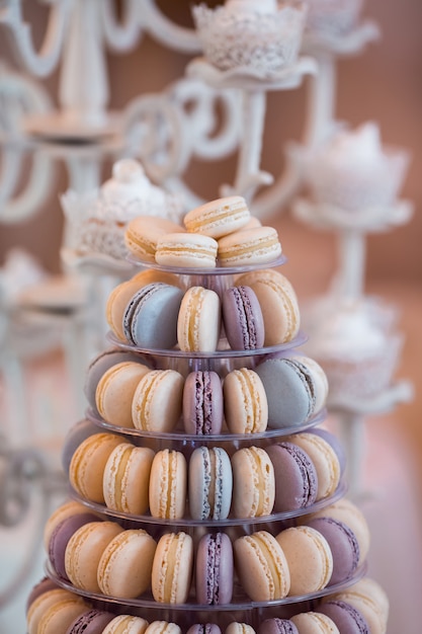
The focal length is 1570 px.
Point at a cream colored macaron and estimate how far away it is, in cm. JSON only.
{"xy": [128, 478], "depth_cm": 96.3}
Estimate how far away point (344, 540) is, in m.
0.989
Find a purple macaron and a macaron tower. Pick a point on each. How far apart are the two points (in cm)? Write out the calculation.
Purple macaron: at (215, 569), depth ≈ 94.7 cm
Macaron tower: at (207, 458), depth ≈ 95.4 cm
Difference across the image ≈ 6.6 cm
Depth difference = 95.4 - 94.7 = 0.7 cm
Distance = √(difference across the image² + depth difference²) = √(6.6² + 0.7²) = 6.6 cm
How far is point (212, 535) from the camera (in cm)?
96.4
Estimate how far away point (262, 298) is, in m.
0.987
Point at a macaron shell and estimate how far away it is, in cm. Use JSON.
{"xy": [274, 304], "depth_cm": 98.3}
